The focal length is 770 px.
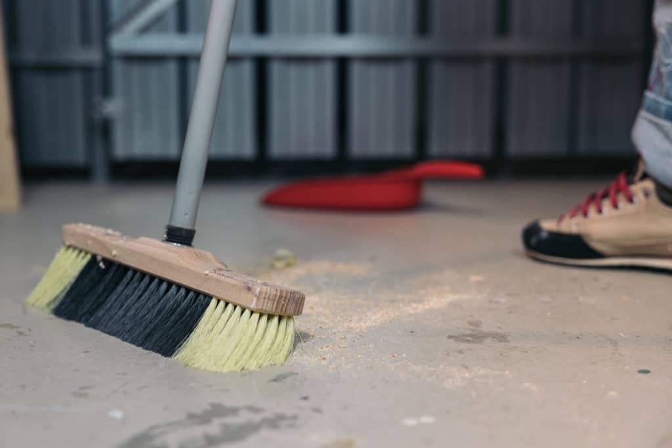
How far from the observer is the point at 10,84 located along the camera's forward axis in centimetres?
294

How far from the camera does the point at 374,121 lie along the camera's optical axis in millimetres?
3029

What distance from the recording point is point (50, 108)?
2996 millimetres

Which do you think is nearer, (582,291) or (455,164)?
(582,291)

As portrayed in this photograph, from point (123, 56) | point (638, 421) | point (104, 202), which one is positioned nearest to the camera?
point (638, 421)

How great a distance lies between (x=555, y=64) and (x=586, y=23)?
0.66ft

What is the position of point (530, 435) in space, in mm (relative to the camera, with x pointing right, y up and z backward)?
(185, -201, -726)

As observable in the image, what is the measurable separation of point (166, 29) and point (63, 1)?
417 mm

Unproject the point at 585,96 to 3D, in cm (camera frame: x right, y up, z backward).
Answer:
(100, 51, -307)

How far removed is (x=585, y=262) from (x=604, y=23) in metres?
1.88

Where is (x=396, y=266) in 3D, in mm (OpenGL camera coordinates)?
(117, -83, -1489)

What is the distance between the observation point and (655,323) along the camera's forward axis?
43.1 inches

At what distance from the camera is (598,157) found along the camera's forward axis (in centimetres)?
320

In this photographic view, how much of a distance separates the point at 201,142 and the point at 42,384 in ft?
1.37

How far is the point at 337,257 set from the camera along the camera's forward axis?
1.57m

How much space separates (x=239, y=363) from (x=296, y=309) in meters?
0.09

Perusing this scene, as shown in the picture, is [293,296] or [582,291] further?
[582,291]

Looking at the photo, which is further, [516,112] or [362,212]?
[516,112]

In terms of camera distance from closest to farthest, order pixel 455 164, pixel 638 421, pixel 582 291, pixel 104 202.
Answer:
pixel 638 421 → pixel 582 291 → pixel 455 164 → pixel 104 202

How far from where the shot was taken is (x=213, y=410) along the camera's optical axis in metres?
0.78

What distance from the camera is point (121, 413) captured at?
2.53ft

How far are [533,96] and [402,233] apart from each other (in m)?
1.44

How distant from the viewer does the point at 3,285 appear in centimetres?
131
